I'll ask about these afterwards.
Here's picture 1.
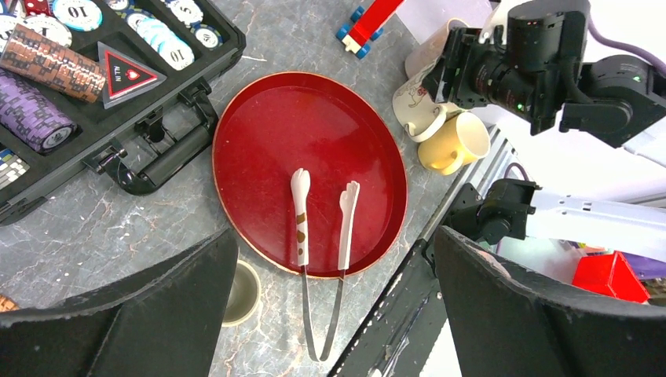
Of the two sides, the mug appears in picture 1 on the right.
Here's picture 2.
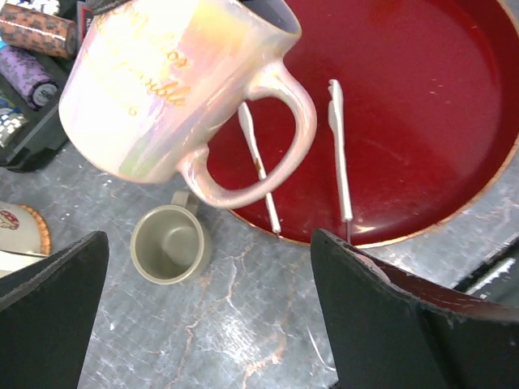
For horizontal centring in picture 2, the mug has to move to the right.
